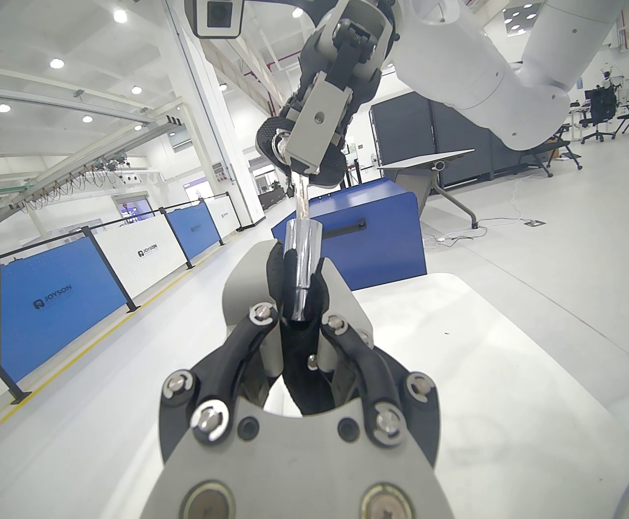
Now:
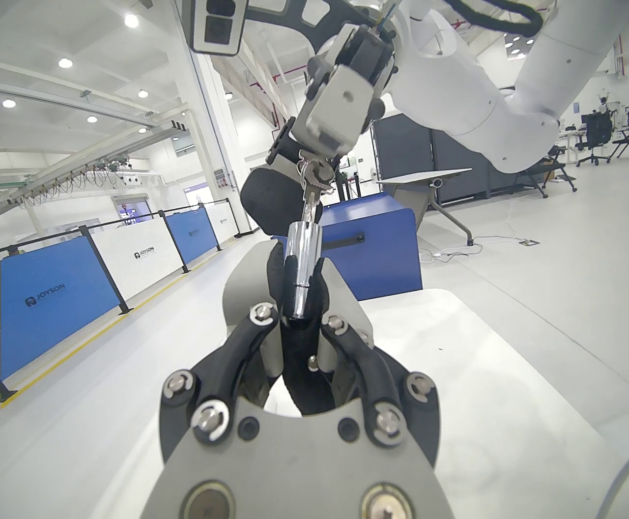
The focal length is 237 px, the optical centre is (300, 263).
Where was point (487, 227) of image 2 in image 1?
[491, 209]
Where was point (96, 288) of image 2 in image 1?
[102, 288]
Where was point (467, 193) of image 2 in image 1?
[470, 175]
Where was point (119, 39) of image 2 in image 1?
[110, 35]
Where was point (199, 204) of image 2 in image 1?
[200, 199]
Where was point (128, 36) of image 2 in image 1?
[118, 32]
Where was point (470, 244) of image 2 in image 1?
[474, 227]
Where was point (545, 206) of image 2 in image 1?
[550, 185]
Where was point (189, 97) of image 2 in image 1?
[183, 91]
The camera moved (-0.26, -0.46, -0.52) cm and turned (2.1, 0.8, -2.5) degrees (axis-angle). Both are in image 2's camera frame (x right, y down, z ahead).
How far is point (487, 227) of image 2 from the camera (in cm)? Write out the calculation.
In image 1: (491, 209)
Lens distortion: too large to triangulate
Estimated depth ≈ 261.8 cm
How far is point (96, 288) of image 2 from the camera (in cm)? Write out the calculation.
In image 1: (102, 288)
Lens distortion: too large to triangulate
Estimated depth ≈ 272.4 cm
